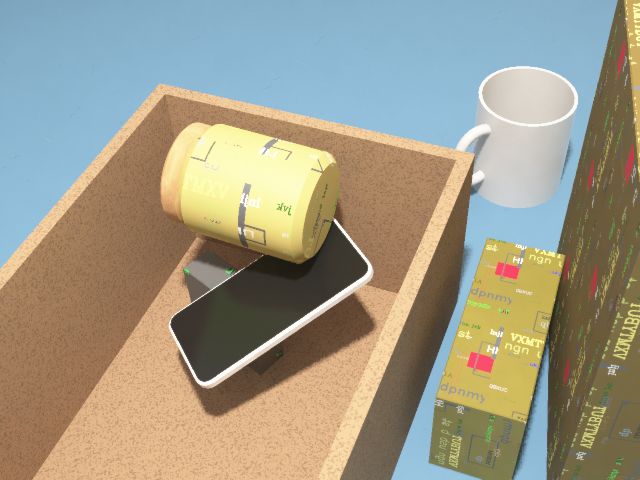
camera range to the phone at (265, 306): 61.7 cm
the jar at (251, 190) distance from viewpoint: 57.1 cm
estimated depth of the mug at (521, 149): 75.0 cm
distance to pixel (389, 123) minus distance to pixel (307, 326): 18.3 cm
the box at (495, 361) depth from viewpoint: 57.6 cm
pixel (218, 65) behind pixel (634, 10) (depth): 48.0 cm
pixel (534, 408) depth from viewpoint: 65.4 cm
